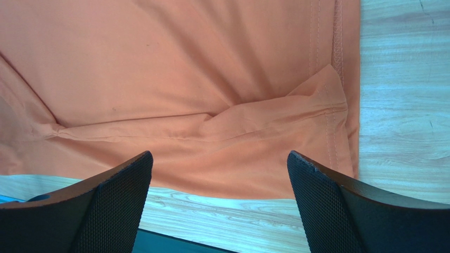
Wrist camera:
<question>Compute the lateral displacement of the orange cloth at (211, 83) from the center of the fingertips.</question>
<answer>1.0cm to the left</answer>
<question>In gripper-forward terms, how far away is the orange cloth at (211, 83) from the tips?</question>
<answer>10.0cm</answer>
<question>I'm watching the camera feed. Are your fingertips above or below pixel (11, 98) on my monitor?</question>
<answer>below</answer>
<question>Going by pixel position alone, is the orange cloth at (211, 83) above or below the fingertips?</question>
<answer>above</answer>
